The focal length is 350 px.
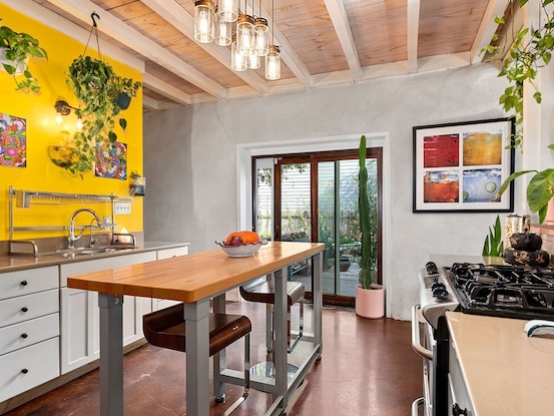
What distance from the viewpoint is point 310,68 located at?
3.80 m

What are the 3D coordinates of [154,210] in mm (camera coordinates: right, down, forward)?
(-1726, 30, 4923)

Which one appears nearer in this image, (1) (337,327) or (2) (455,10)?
(2) (455,10)

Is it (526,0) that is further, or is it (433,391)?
(526,0)

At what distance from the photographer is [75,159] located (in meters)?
2.77

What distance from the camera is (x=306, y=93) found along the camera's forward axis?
4.04 meters

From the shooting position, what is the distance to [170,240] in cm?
483

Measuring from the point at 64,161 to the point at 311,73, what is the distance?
263 cm

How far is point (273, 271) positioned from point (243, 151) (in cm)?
295

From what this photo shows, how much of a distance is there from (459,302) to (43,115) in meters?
2.96

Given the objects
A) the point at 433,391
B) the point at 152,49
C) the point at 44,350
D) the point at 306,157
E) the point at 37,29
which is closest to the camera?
the point at 433,391

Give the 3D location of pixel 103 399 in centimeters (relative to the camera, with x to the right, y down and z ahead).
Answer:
(-67, 74, 134)

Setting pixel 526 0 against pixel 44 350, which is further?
pixel 44 350

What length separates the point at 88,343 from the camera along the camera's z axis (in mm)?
2418

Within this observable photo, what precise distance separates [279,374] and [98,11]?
2.85 metres

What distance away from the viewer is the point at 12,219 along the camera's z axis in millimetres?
2423

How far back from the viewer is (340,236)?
414cm

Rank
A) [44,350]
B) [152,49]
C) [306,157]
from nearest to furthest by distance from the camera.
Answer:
1. [44,350]
2. [152,49]
3. [306,157]

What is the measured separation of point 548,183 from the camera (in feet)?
4.95

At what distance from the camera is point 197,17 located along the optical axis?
1670mm

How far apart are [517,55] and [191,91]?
3.59 metres

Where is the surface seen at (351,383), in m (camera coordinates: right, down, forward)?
(0.50, 1.18, 2.31)

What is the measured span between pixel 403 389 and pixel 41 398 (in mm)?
2291
